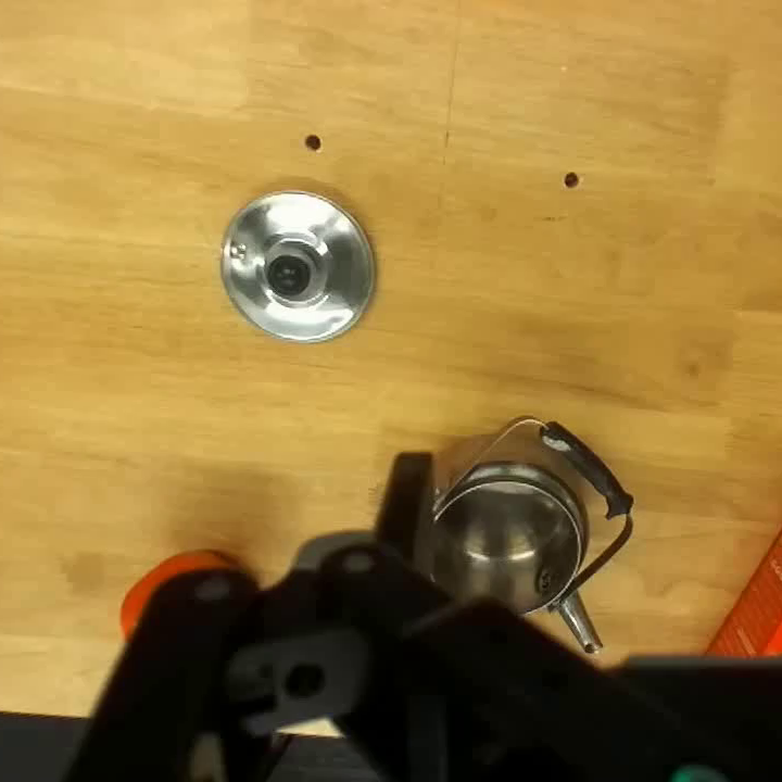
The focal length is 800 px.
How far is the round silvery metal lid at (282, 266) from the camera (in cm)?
49.7
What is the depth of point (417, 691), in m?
0.094
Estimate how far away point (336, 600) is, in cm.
10.8
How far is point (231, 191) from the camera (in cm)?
49.2
